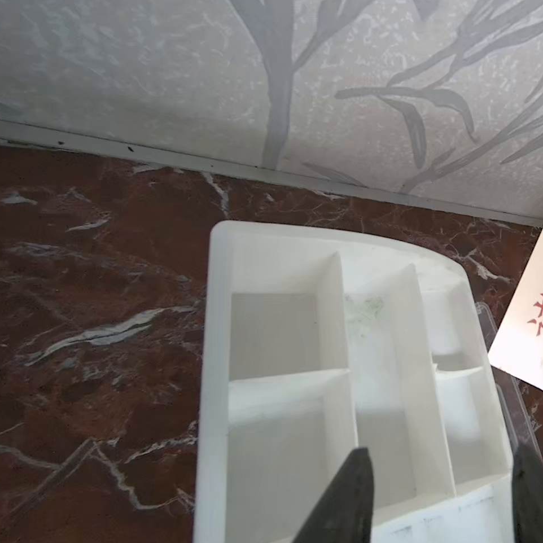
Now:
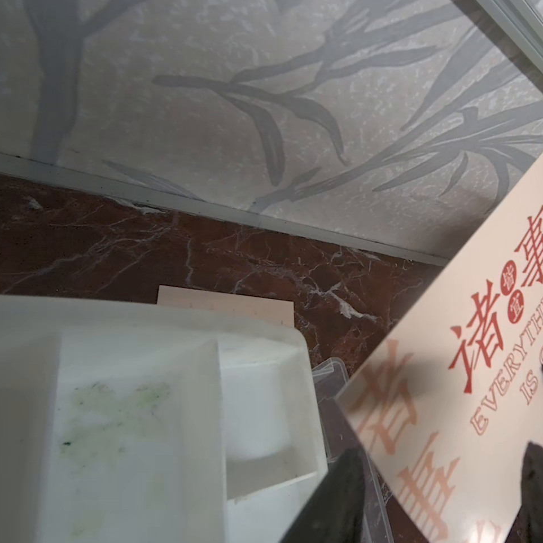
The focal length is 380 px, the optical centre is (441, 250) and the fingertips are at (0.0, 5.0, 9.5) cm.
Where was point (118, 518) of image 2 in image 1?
[368, 377]
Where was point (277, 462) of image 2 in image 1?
[454, 359]
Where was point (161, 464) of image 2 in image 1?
[385, 349]
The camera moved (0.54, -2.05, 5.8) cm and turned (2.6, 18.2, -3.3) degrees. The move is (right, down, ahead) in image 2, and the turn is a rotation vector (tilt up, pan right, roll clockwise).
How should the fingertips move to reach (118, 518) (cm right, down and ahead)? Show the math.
Same point in image 1: (368, 377)
Lens distortion: small
Corrected for the turn = (368, 377) rotated by (-2.6, -18.2, 3.3) degrees = (218, 406)
Parallax in y = 406 - 518 = -112 px
Pixels from centre = 406 - 250 = 156 px
Depth = (focal length * move down - pixels from centre * move ahead) / parallax = (380 * (-2.05) - 156 * 5.8) / (-112) = (-779 - 904.8) / (-112) = -1683.8 / (-112) = 15.0 cm
Right of the camera: about -12.8 cm
Down from the camera: about 9.9 cm
From the fingertips = (right, down, depth) - fingertips = (-12.8, 9.9, 15.0) - (0.0, 5.0, 9.5) = (-12.8, 4.9, 5.5) cm
If I closed now, would that point be between the fingertips? no
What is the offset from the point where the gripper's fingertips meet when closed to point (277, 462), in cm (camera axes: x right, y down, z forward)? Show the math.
Same point in image 1: (454, 359)
Lens distortion: small
Corrected for the turn = (454, 359) rotated by (-2.6, -18.2, 3.3) degrees = (322, 380)
Parallax in y = 380 - 462 = -82 px
Pixels from centre = 380 - 250 = 130 px
Depth = (focal length * move down - pixels from centre * move ahead) / parallax = (380 * (-2.05) - 130 * 5.8) / (-82) = (-779 - 754) / (-82) = -1533 / (-82) = 18.7 cm
Right of the camera: about -8.1 cm
Down from the camera: about 9.8 cm
From the fingertips = (right, down, depth) - fingertips = (-8.1, 9.8, 18.7) - (0.0, 5.0, 9.5) = (-8.1, 4.8, 9.2) cm
If I closed now, would that point be between the fingertips? no
